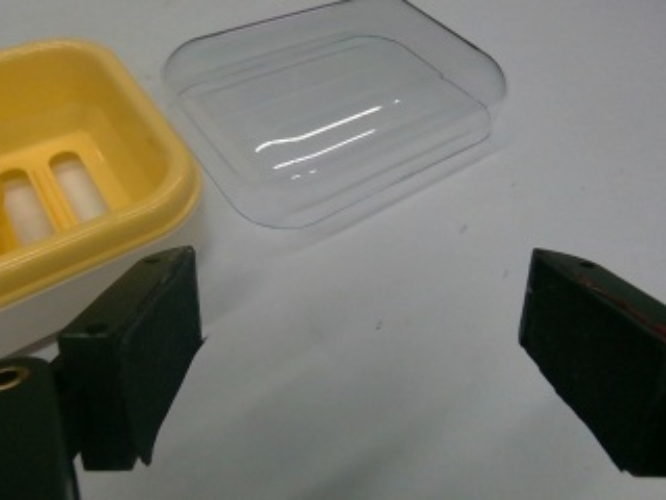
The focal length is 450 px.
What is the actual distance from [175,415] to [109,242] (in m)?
0.049

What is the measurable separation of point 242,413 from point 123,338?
6.5 centimetres

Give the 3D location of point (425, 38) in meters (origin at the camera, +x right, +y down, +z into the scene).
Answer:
(0.050, -0.115, 0.248)

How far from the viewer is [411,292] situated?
0.491 ft

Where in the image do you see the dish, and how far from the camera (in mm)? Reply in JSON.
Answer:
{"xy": [73, 157], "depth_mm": 158}

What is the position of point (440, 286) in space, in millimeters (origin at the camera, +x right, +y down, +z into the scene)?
(36, 12, 152)

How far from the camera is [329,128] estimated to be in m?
0.194

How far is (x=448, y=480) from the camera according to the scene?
117mm

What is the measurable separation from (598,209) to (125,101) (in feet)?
0.588

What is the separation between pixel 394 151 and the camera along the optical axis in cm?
19.0

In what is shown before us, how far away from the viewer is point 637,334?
6.8 centimetres

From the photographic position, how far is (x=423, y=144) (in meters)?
0.194

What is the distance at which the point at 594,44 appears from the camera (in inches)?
10.37

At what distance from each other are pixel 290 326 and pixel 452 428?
0.178 feet

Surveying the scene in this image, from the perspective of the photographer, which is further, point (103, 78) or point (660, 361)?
point (103, 78)

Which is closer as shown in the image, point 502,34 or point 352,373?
point 352,373

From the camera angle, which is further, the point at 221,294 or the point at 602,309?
the point at 221,294

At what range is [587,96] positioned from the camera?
23.0 centimetres
